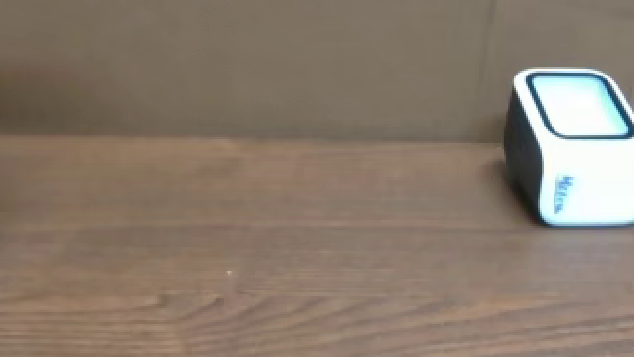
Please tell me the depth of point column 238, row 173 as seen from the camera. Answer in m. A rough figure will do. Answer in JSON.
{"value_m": 0.56}

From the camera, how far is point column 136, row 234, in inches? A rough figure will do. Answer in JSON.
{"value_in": 18}

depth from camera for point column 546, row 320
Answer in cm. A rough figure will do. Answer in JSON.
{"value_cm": 39}

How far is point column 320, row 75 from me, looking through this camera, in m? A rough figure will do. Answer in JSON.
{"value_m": 0.61}

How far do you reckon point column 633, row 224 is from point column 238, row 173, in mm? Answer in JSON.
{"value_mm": 326}

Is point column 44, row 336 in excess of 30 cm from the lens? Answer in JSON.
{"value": true}

